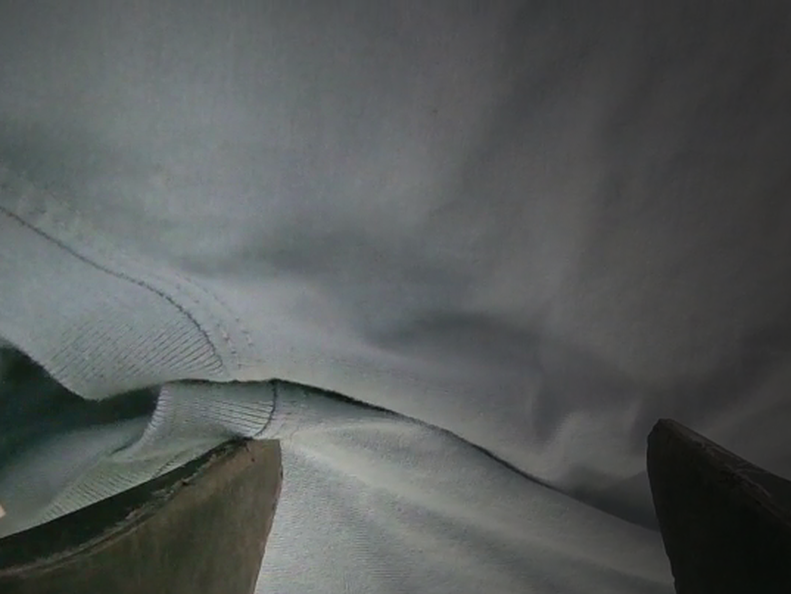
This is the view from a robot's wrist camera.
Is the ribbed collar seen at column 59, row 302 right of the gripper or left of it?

Left.

